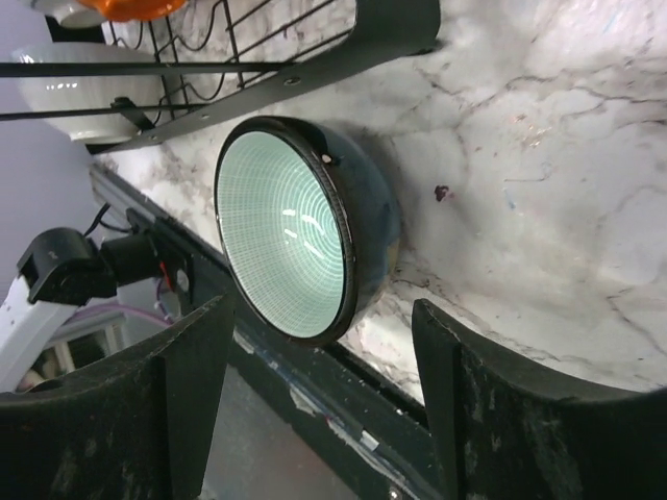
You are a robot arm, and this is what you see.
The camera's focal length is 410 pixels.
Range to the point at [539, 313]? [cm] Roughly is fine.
19 centimetres.

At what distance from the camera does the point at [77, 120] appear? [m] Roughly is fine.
0.33 metres.

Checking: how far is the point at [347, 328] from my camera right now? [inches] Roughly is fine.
8 inches.

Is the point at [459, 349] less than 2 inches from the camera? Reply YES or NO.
NO.

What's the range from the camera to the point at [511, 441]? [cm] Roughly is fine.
6 centimetres.

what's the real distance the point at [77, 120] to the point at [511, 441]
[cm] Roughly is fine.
39 centimetres.

